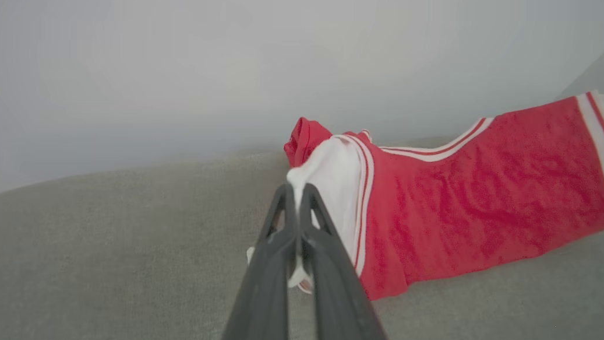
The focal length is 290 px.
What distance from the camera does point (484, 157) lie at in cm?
26.4

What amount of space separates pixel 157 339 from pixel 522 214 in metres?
0.318

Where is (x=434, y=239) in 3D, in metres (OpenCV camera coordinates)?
(0.111, 0.058, 0.243)

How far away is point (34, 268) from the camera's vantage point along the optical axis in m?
0.224

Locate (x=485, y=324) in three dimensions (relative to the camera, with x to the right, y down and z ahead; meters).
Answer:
(0.149, 0.126, 0.237)

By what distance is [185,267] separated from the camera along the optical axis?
237 millimetres

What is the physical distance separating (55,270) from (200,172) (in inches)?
5.50

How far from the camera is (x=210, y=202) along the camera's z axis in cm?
27.4

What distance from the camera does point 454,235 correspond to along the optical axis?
250mm

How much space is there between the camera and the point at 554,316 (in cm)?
24.7

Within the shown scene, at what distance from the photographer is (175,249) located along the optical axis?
24.5 centimetres

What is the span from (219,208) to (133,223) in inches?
2.97

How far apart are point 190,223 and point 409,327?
0.202 m

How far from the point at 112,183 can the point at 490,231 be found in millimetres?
356

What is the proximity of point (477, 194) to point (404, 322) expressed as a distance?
127 millimetres

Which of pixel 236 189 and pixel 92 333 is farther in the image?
pixel 236 189

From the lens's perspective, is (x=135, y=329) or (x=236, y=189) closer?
(x=135, y=329)

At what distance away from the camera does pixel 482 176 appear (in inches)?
10.23

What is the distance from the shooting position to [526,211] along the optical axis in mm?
258

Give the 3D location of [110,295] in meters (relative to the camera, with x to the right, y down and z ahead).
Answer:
(-0.147, 0.097, 0.220)
